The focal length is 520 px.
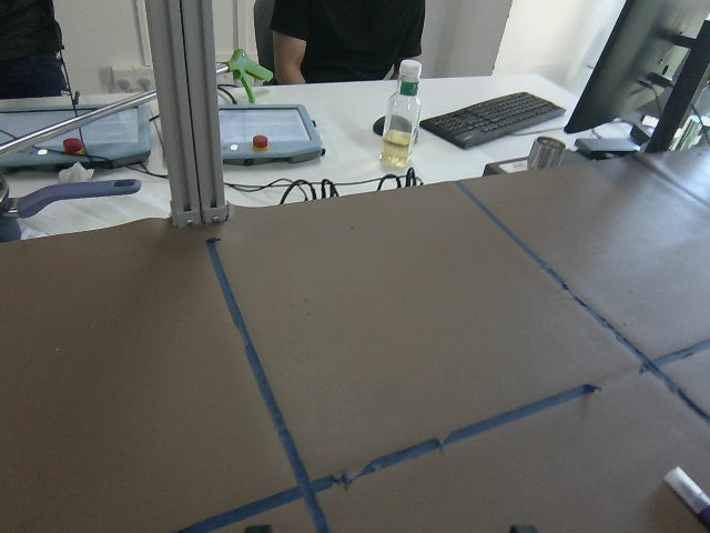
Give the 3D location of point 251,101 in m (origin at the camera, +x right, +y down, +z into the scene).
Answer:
(-0.240, -0.387, 1.191)

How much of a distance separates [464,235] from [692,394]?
319 mm

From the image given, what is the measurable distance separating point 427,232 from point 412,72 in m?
0.394

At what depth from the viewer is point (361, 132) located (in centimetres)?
115.7

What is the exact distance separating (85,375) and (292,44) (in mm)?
1253

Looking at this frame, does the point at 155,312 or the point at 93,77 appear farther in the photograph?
the point at 93,77

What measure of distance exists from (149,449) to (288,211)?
1.217 ft

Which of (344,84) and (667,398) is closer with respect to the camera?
(667,398)

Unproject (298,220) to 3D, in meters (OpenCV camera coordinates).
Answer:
(-0.076, -0.066, 0.692)

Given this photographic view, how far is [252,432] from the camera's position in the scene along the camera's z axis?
0.444 metres

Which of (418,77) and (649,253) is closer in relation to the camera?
(649,253)

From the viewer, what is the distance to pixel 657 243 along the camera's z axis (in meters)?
0.748

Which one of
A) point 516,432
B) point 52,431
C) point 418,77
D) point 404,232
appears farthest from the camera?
point 418,77

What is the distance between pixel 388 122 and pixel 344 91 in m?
0.376

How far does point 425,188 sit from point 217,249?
1.108ft

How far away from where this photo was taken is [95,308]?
53.3 centimetres

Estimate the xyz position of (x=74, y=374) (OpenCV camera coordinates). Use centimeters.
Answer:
(-25.5, 9.6, 46.9)

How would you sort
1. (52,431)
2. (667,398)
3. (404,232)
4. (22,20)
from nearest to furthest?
1. (52,431)
2. (667,398)
3. (404,232)
4. (22,20)

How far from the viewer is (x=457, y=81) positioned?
4.916 feet

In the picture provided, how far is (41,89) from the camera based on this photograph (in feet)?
3.945

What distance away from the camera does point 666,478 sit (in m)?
0.451

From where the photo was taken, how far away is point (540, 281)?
64.9 centimetres

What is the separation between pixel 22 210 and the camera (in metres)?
0.687
